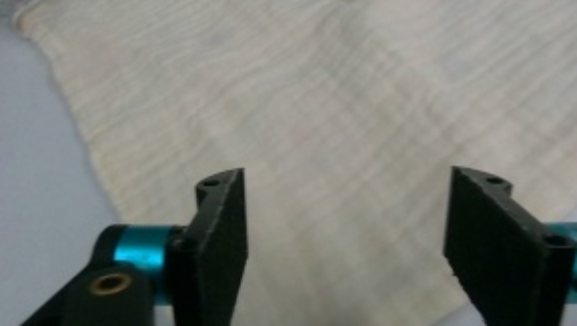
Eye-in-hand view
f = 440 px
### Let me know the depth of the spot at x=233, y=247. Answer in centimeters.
9.1 cm

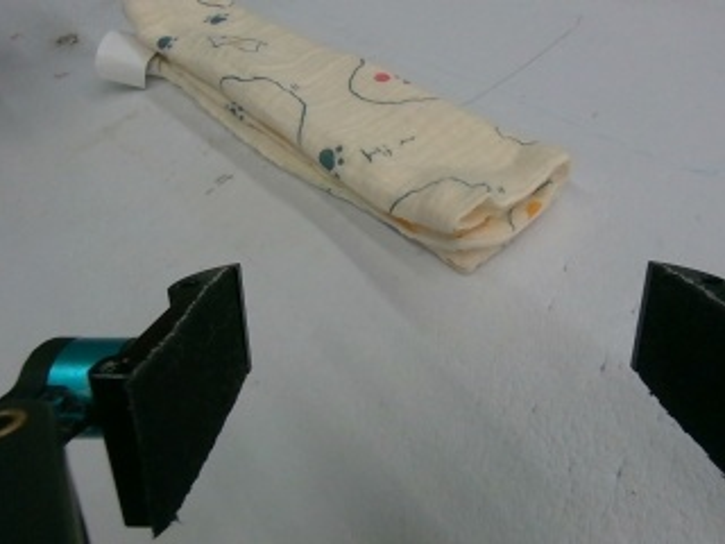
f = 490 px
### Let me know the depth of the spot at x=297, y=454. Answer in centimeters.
15.4 cm

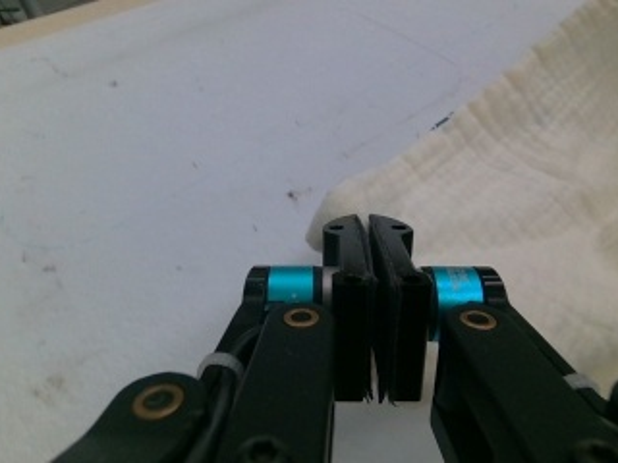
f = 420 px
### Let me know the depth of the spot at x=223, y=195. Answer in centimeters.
21.2 cm

